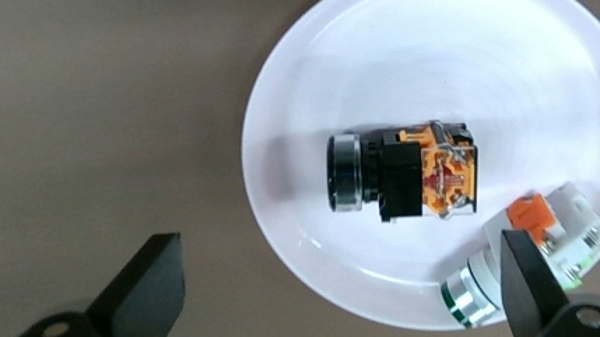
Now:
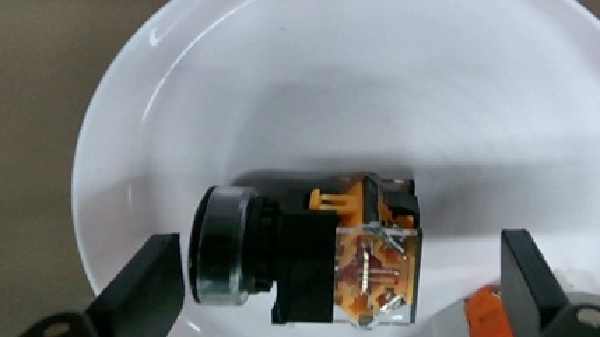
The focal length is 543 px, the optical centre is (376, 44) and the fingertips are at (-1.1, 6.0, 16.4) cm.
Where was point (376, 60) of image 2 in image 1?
[435, 42]
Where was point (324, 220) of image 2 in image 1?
[412, 146]
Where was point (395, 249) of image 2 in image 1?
[460, 161]
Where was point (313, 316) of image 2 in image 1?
[410, 211]
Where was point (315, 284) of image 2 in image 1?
[410, 188]
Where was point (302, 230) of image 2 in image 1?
[398, 153]
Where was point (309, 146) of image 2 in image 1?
[393, 104]
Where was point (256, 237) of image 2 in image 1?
[368, 162]
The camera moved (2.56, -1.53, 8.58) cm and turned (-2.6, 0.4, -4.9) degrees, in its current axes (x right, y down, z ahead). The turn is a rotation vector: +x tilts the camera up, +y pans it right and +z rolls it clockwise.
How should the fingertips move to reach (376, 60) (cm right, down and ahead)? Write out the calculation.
In image 1: (435, 42)
Lens distortion: small
Corrected for the turn = (435, 42) rotated by (2.6, -0.4, 4.9) degrees = (432, 22)
Parallax in x = 432 − 376 = 56 px
Pixels from centre = 432 − 376 = 56 px
Depth = (focal length × move right − pixels from centre × move ahead) ÷ parallax = (543 × 2.56 − 56 × 8.58) ÷ 56 = (1390.08 − 480.48) ÷ 56 = 909.6 ÷ 56 = 16.2 cm
Right of the camera = (x − centre x) × depth ÷ focal length = (376 − 376) × 16.2 ÷ 543 = 0.0 cm
Down from the camera = (y − centre y) × depth ÷ focal length = (60 − 44) × 16.2 ÷ 543 = 0.5 cm
Offset = (right, down, depth) − fingertips = (0.0, 0.5, 16.2) − (-1.1, 6.0, 16.4) = (1.1, -5.5, -0.2) cm
Would the fingertips close on that exact spot? no
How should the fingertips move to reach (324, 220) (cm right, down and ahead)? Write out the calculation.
In image 1: (412, 146)
Lens distortion: small
Corrected for the turn = (412, 146) rotated by (2.6, -0.4, 4.9) degrees = (400, 123)
Parallax in y = 123 − 220 = -97 px
Pixels from centre = 123 − 44 = 79 px
Depth = (focal length × move down − pixels from centre × move ahead) ÷ parallax = (543 × (-1.53) − 79 × 8.58) ÷ (-97) = (-830.79 − 677.82) ÷ (-97) = -1508.61 ÷ (-97) = 15.6 cm
Right of the camera = (x − centre x) × depth ÷ focal length = (324 − 376) × 15.6 ÷ 543 = -1.5 cm
Down from the camera = (y − centre y) × depth ÷ focal length = (220 − 44) × 15.6 ÷ 543 = 5.1 cm
Offset = (right, down, depth) − fingertips = (-1.5, 5.1, 15.6) − (-1.1, 6.0, 16.4) = (-0.4, -0.9, -0.8) cm
Would the fingertips close on that exact spot? yes
